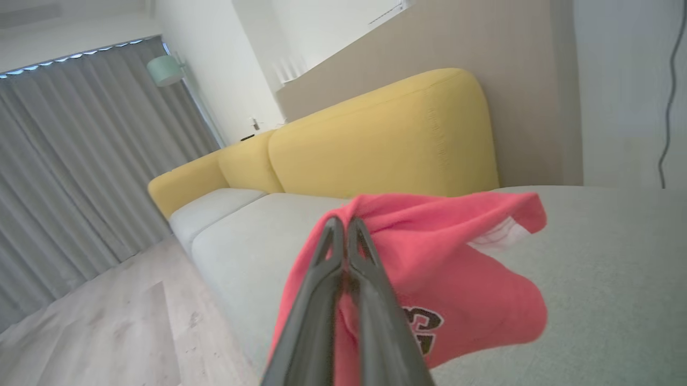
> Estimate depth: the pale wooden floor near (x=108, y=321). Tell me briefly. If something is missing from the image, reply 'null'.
Roughly 1.59 m from the viewpoint.
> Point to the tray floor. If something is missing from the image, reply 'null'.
null
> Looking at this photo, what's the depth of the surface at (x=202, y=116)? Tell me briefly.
About 3.14 m.
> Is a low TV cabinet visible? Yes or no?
no
